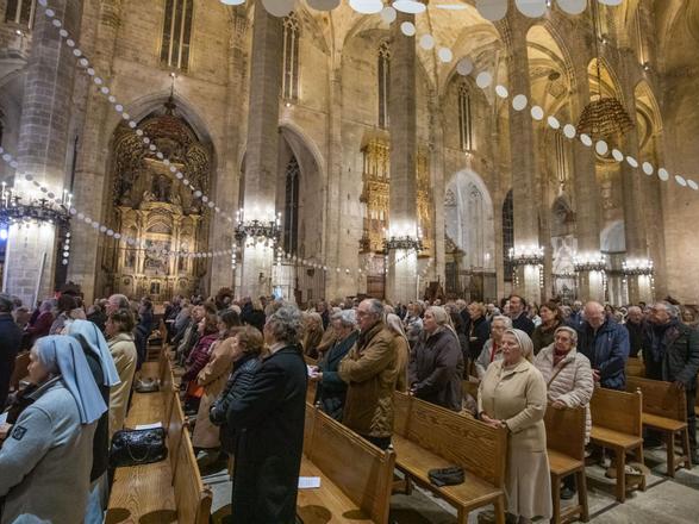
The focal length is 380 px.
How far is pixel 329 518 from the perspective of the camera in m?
2.18

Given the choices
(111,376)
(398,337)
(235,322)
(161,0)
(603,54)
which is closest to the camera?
(111,376)

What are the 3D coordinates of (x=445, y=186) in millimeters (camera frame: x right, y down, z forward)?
(5229, -4133, 20874)

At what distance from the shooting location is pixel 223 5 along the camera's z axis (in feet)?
52.9

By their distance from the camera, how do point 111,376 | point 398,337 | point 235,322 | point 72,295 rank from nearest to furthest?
point 111,376 < point 398,337 < point 235,322 < point 72,295

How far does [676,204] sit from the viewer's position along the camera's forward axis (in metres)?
19.2

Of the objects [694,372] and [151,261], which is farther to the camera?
[151,261]

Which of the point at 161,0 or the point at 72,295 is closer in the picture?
the point at 72,295

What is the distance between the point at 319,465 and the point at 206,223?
15.9 m

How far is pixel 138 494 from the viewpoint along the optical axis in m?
2.44

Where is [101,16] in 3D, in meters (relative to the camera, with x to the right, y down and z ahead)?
(-9.03, -8.95, 13.38)

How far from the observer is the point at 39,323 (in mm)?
5069

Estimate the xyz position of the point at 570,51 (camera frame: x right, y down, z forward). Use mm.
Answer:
(10388, -9897, 18226)

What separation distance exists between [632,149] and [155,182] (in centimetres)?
2226

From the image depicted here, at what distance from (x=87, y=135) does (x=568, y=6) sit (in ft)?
47.0

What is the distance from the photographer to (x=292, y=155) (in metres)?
19.5

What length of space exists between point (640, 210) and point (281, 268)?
16.7m

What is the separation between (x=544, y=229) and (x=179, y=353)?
19931 mm

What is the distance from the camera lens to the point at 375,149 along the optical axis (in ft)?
59.4

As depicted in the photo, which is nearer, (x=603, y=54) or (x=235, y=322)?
(x=235, y=322)

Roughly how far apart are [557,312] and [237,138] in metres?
14.0

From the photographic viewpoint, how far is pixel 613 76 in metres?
18.9

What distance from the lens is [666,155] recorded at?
1975cm
